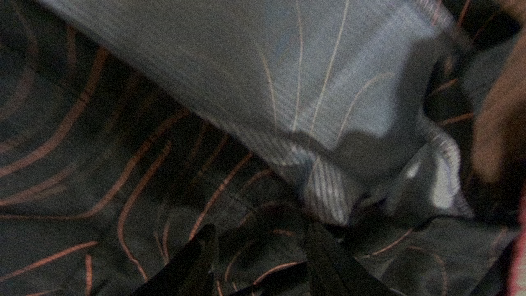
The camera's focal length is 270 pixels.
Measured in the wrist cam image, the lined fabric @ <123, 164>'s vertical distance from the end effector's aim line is 0.8 inches up.
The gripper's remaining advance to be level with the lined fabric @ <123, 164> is 0.8 inches.
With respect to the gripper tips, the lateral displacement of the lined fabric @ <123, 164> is 2.1 inches to the left.
